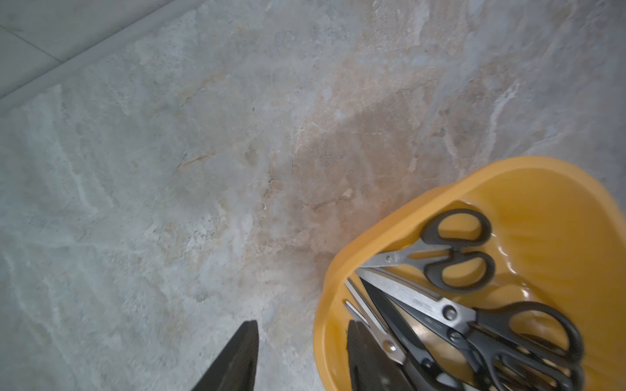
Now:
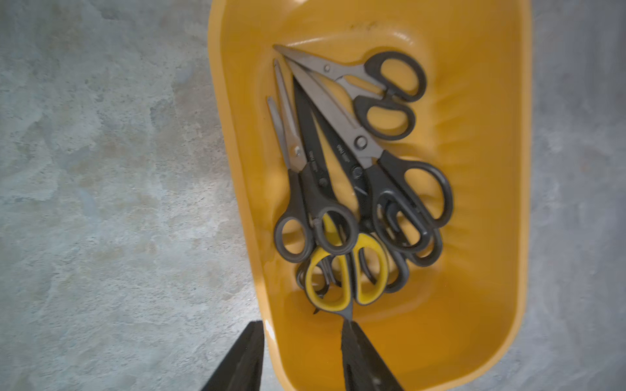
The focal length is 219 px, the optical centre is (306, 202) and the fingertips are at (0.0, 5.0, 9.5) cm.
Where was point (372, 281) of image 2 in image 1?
out of view
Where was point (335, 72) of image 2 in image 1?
[398, 258]
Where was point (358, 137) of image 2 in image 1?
[445, 309]
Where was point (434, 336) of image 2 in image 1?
out of view
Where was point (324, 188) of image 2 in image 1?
[431, 370]
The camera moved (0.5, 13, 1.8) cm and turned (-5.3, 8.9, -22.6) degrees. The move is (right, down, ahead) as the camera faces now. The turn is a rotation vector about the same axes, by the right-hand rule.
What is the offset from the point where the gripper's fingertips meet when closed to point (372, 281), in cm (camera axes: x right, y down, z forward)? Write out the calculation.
In image 1: out of view, so can't triangulate
Depth by eye ≈ 17.9 cm
Right of the camera ≈ 5.4 cm
Down from the camera ≈ 6.0 cm
From the fingertips = (right, down, depth) - fingertips = (5.4, 6.0, 17.9) - (0.0, 5.0, 9.5) = (5.4, 1.0, 8.4) cm
Is that point where the fingertips would close? no
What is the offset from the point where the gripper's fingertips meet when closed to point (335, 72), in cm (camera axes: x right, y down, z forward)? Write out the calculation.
In image 1: (398, 258)
Lens distortion: small
Without the rotation = (398, 258) rotated by (5.3, -8.9, 22.6) degrees = (337, 258)
Parallax in y = 258 - 72 = 186 px
Pixels from centre = 258 - 202 = 56 px
Depth = (focal length × move down - pixels from centre × move ahead) / parallax = (219 × 13 - 56 × 1.8) / 186 = (2847 - 100.8) / 186 = 2746.2 / 186 = 14.8 cm
Right of the camera ≈ 2.0 cm
Down from the camera ≈ -8.2 cm
From the fingertips = (right, down, depth) - fingertips = (2.0, -8.2, 14.8) - (0.0, 5.0, 9.5) = (2.0, -13.2, 5.3) cm
Is that point where the fingertips would close? no
